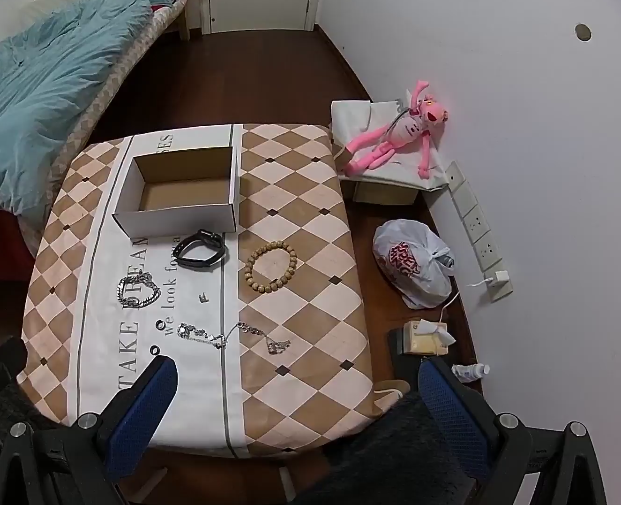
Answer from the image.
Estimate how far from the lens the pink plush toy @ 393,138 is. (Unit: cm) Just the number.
91.1
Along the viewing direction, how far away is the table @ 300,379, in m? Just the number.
0.343
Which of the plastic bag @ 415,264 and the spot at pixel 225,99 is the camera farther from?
spot at pixel 225,99
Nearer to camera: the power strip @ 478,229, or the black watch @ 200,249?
black watch
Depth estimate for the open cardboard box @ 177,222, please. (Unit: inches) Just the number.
15.2
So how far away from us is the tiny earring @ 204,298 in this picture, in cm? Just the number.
37.4
